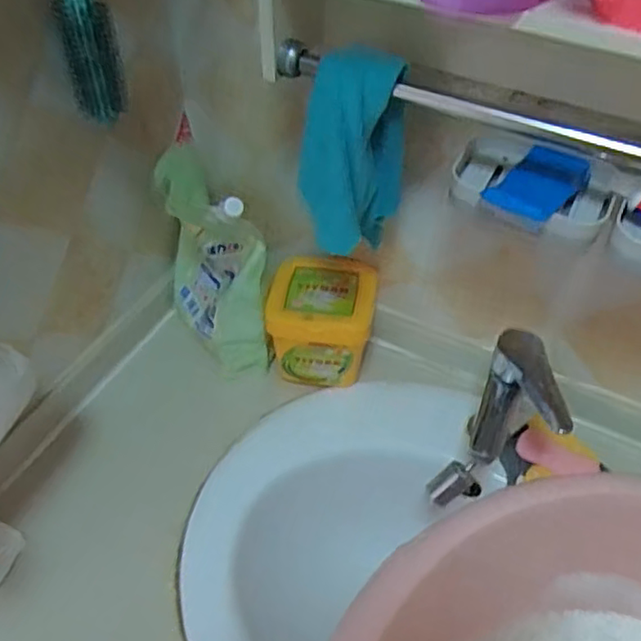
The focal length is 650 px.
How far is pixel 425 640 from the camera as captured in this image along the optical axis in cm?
47.0

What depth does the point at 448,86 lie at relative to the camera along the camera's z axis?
0.587 meters

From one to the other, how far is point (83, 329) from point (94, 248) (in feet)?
0.298

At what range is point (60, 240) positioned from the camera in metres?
0.659

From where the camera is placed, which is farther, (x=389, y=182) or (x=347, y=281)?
(x=347, y=281)

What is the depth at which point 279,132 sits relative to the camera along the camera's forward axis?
720 mm

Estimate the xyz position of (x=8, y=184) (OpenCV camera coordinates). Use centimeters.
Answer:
(-27.6, -12.1, 57.7)

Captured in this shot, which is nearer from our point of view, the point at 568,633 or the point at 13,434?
the point at 568,633

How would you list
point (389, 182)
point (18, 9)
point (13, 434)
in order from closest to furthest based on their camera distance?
point (18, 9) → point (389, 182) → point (13, 434)

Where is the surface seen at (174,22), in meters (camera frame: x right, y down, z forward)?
(-0.148, -0.302, 0.659)

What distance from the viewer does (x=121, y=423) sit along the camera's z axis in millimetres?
743

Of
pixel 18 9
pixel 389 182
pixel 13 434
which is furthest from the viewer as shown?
pixel 13 434

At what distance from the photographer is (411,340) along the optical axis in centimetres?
80.2

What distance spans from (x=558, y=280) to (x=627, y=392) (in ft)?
0.533

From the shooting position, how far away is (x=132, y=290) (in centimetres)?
77.2

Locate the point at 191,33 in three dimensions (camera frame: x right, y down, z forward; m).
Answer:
(-0.132, -0.294, 0.667)

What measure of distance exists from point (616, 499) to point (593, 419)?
0.246 meters

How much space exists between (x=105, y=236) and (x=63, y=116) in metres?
0.149

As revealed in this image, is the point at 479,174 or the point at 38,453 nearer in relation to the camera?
the point at 479,174

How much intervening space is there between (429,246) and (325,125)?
23.5 centimetres

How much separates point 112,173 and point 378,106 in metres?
0.318

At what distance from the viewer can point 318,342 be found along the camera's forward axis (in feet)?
2.317

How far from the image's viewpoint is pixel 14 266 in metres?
0.613
